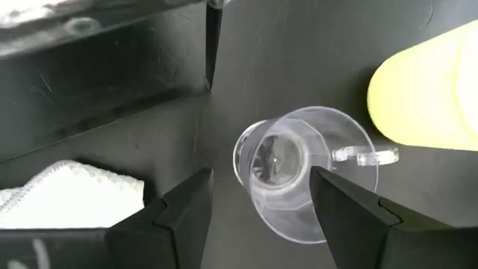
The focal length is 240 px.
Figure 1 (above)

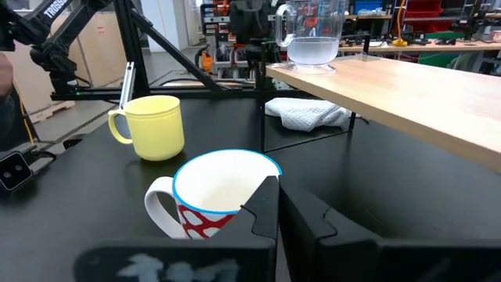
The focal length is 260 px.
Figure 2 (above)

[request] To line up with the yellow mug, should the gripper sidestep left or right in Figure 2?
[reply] left
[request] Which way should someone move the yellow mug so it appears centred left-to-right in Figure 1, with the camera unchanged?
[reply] left
